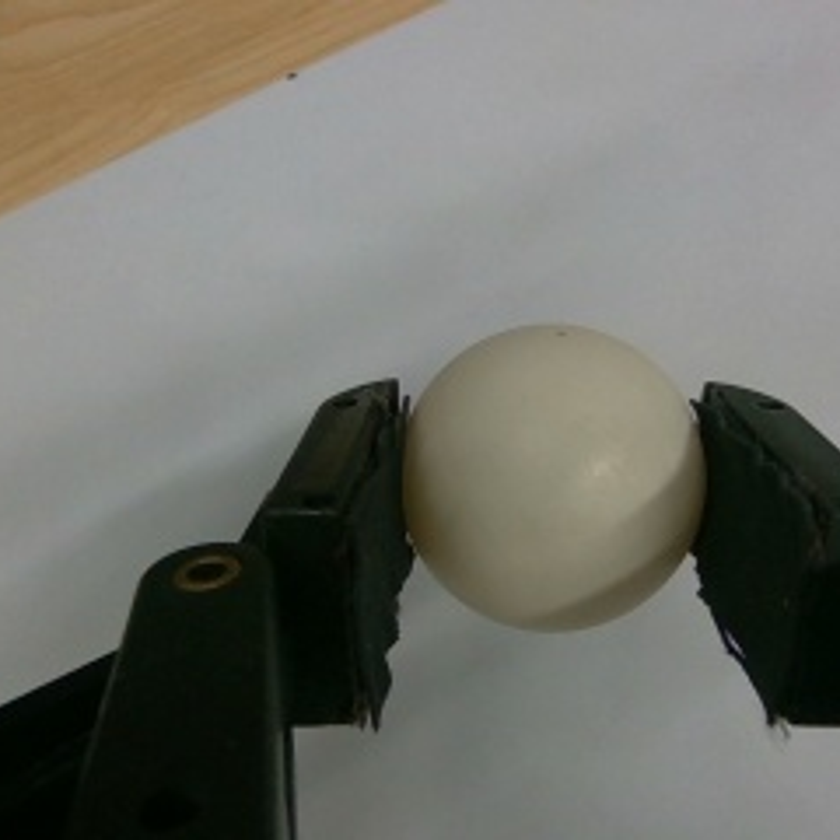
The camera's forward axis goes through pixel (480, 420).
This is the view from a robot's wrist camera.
Provide the 3D position vector of the ball in the camera's frame, axes x right, y down, z forward, in cm.
0.8, 0.5, 8.5

